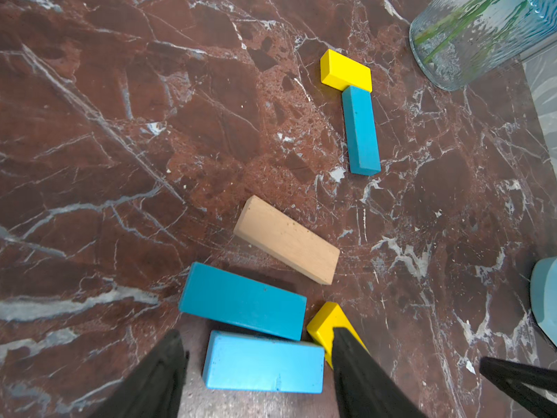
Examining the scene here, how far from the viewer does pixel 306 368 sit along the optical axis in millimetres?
172

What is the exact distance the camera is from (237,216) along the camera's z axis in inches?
7.33

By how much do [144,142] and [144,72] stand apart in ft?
0.182

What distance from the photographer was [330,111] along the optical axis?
261 millimetres

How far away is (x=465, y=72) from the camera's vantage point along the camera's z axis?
0.362 meters

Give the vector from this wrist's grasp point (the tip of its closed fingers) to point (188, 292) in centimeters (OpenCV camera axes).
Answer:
(-4.9, -0.1, 4.9)

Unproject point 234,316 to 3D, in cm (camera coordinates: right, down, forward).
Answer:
(-3.0, 6.7, 15.5)

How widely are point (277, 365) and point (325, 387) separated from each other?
5.8cm

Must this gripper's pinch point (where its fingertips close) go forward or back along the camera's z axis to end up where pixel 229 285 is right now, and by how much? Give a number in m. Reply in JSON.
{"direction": "forward", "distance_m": 0.062}

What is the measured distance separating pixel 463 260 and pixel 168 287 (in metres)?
0.346

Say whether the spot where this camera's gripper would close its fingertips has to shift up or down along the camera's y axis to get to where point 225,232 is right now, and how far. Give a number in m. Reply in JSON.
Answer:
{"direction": "up", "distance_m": 0.033}

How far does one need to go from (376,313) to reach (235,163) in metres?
0.186

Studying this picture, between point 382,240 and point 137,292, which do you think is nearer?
point 137,292

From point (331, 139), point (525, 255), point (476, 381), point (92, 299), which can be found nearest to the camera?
point (92, 299)

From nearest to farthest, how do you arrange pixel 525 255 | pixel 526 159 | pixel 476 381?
pixel 476 381 → pixel 525 255 → pixel 526 159

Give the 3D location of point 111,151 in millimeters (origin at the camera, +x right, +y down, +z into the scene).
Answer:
(-116, -37, 151)

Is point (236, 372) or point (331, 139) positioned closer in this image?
point (236, 372)

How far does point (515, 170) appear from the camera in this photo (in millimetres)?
446

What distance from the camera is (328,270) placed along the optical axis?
0.199 meters

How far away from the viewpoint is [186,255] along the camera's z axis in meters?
0.161

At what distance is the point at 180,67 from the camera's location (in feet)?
0.616

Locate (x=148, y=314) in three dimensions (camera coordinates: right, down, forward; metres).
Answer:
(-0.084, 0.064, 0.143)

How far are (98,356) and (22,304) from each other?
1.93 inches

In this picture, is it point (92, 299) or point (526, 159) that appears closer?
point (92, 299)

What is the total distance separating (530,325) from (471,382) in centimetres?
16.1

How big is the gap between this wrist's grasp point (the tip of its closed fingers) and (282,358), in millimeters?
86

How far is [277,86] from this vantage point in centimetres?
23.3
